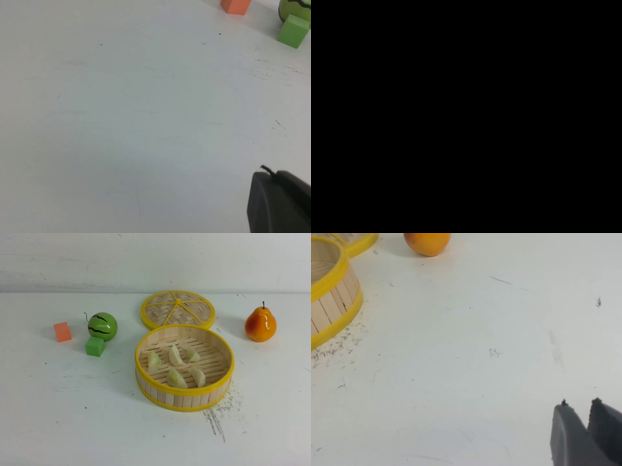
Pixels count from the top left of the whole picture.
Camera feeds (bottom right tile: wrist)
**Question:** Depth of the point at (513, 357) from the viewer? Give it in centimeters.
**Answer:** 30.7 cm

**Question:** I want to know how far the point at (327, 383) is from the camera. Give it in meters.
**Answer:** 0.309 m

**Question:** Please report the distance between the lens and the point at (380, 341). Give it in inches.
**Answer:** 13.8 in

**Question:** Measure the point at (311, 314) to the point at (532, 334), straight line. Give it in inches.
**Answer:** 9.9 in

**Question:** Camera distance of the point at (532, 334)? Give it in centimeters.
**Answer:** 32.9 cm

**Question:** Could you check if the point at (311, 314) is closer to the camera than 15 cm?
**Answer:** No

